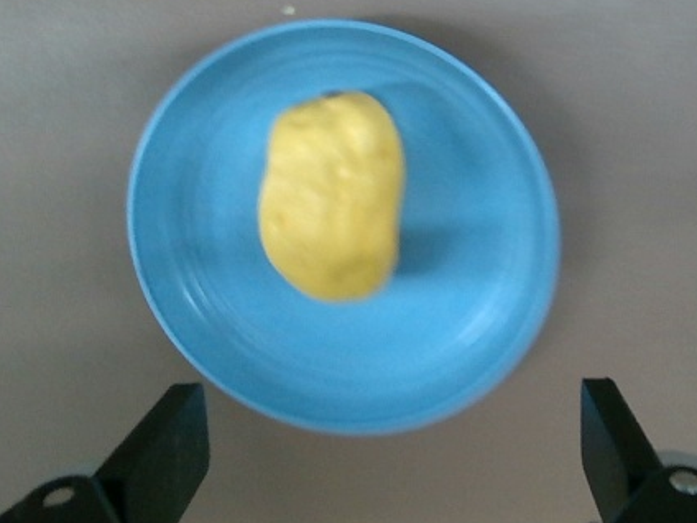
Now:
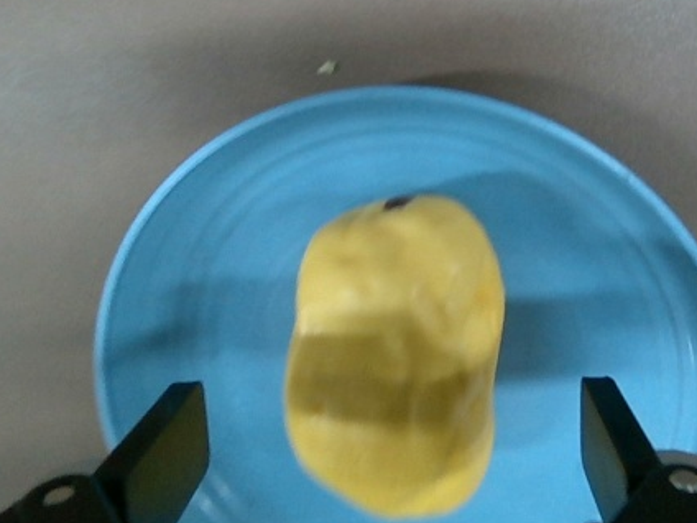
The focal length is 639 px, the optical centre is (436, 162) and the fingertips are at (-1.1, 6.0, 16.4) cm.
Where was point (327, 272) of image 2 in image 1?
[288, 132]
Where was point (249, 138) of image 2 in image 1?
[237, 53]
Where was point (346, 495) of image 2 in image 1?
[296, 278]
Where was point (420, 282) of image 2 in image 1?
[345, 139]
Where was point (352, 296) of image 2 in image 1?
[302, 147]
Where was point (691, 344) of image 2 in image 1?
[526, 203]
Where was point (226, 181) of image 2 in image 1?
[221, 86]
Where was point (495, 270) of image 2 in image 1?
[396, 138]
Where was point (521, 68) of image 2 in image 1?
[431, 14]
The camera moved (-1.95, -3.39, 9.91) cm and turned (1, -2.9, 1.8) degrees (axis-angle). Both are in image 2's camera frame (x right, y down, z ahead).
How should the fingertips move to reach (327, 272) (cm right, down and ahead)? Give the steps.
Same point in image 1: (288, 132)
Lens distortion: small
Without the rotation = (288, 132) rotated by (-1, 2.9, -1.8) degrees = (321, 148)
Shift in y = 148 − 272 = -124 px
Pixels from centre = 148 − 162 = -14 px
Depth = (focal length × move down − pixels from centre × move ahead) / shift = (639 × (-3.39) − (-14) × 9.91) / (-124) = (-2166.21 − (-138.74)) / (-124) = -2027.47 / (-124) = 16.4 cm
Right of the camera = (x − centre x) × depth / focal length = (327 − 436) × 16.4 / 639 = -2.8 cm
Down from the camera = (y − centre y) × depth / focal length = (272 − 162) × 16.4 / 639 = 2.8 cm
Offset = (right, down, depth) − fingertips = (-2.8, 2.8, 16.4) − (-1.1, 6.0, 16.4) = (-1.7, -3.2, 0.0) cm
If I closed now, would that point be between the fingertips? no
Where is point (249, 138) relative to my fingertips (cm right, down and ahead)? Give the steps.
Same point in image 1: (237, 53)
Lens distortion: small
Without the rotation = (237, 53) rotated by (-1, 2.9, -1.8) degrees = (269, 72)
Shift in y = 72 − 138 = -66 px
Pixels from centre = 72 − 162 = -90 px
Depth = (focal length × move down − pixels from centre × move ahead) / shift = (639 × (-3.39) − (-90) × 9.91) / (-66) = (-2166.21 − (-891.9)) / (-66) = -1274.31 / (-66) = 19.3 cm
Right of the camera = (x − centre x) × depth / focal length = (249 − 436) × 19.3 / 639 = -5.6 cm
Down from the camera = (y − centre y) × depth / focal length = (138 − 162) × 19.3 / 639 = -0.7 cm
Offset = (right, down, depth) − fingertips = (-5.6, -0.7, 19.3) − (-1.1, 6.0, 16.4) = (-4.5, -6.7, 2.9) cm
If I closed now, would that point be between the fingertips? no
